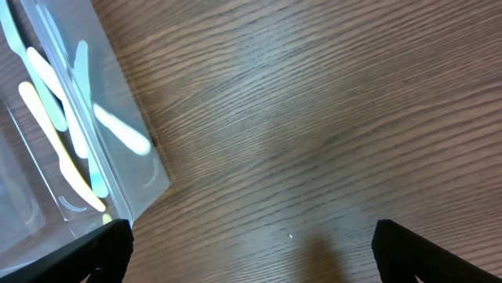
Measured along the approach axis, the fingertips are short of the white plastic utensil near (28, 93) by 21.5cm.
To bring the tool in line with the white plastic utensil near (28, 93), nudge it left.
